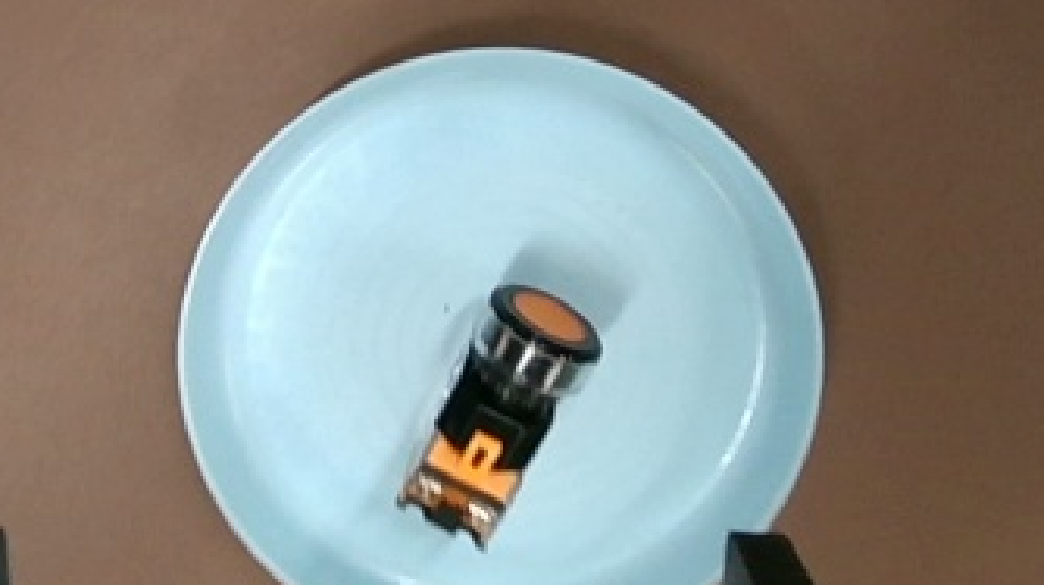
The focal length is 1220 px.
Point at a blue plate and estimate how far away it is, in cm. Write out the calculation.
Position in the image: (467, 173)
Edges: (179, 356), (820, 356)
Size in the image = 820 - 179 = 641 px
True size ~ 18.7 cm
Distance from the camera = focal length * true size / size in the image = 1220 * 18.7 / 641 = 35.6 cm
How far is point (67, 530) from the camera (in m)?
0.380
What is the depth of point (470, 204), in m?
0.356
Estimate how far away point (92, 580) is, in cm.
38.3
